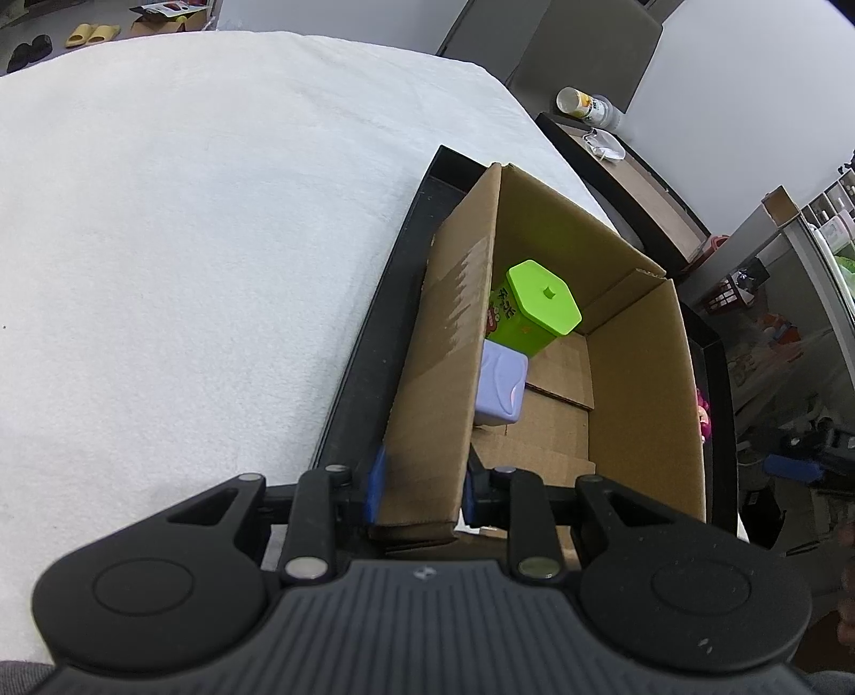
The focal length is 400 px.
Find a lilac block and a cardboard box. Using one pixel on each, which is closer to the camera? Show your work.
Lilac block: at (503, 365), depth ~ 19.7 cm
Cardboard box: at (609, 401), depth ~ 25.7 cm
Compare the depths: 19.7 < 25.7
Answer: lilac block
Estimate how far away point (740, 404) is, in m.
0.570
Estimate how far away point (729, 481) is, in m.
0.310
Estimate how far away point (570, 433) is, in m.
0.257
